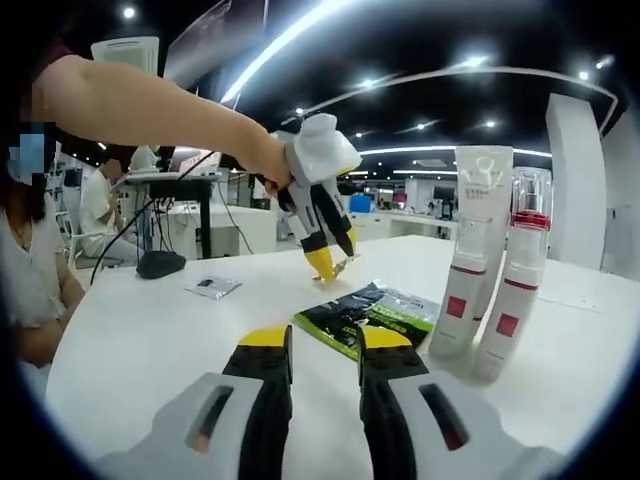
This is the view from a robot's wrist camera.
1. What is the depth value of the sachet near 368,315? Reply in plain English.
The camera is separated from the sachet near 368,315 by 21.4 centimeters.
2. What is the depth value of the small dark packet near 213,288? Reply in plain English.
The camera is separated from the small dark packet near 213,288 by 26.3 centimeters.
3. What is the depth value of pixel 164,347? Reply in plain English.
The camera is separated from pixel 164,347 by 12.5 centimeters.
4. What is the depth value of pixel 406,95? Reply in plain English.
The camera is separated from pixel 406,95 by 275.1 centimeters.
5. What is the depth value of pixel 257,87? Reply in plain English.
The camera is separated from pixel 257,87 by 283.4 centimeters.
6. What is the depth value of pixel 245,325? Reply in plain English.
The camera is separated from pixel 245,325 by 19.3 centimeters.
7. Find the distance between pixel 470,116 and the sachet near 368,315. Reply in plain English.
A straight line from pixel 470,116 to the sachet near 368,315 would be 410.6 centimeters long.
